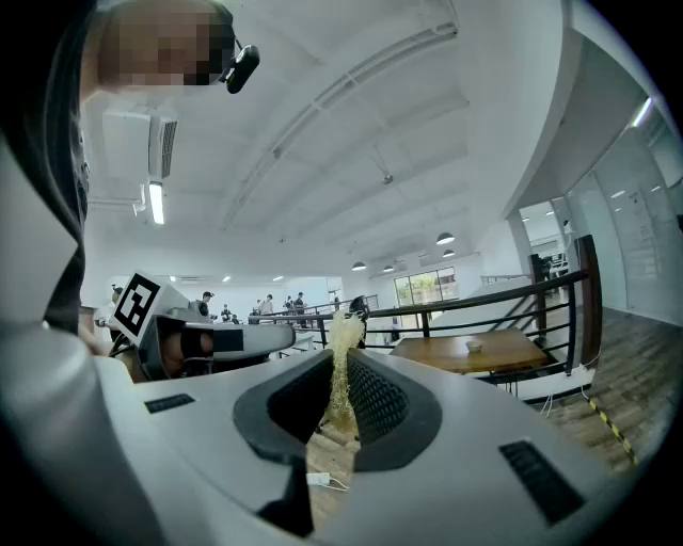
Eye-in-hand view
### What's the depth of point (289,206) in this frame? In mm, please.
3844 millimetres

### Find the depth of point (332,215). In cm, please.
463.8 centimetres

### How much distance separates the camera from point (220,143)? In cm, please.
165.5 centimetres

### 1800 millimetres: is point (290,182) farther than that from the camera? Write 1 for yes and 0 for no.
1

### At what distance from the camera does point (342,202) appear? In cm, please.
407.1 centimetres

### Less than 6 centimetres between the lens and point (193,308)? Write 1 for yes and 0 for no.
0

